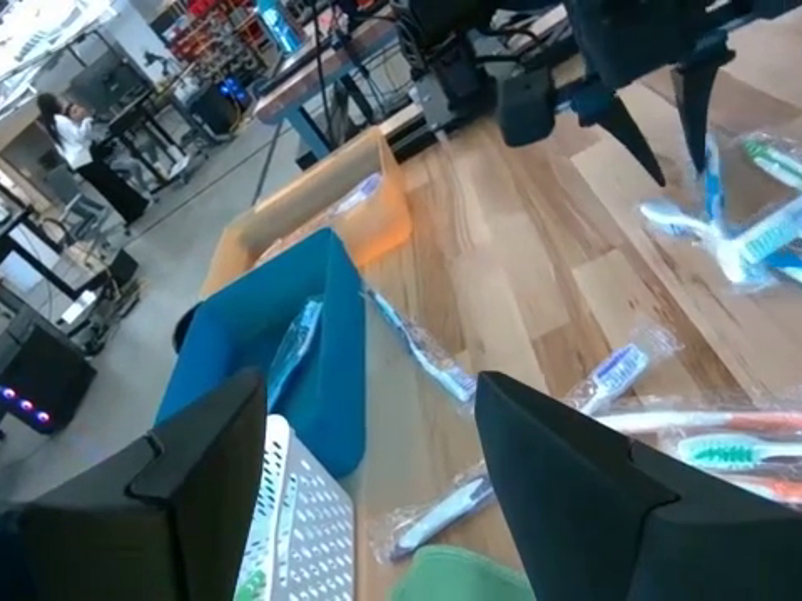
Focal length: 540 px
(1) fingertips to the green cloth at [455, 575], forward component along the approach axis only? Tell me briefly.
Solution: About 4.7 inches along the axis.
(2) pointing at the green cloth: required horizontal and vertical move
Tell me briefly.
Solution: The move is 2.1 inches right and 6.8 inches down.
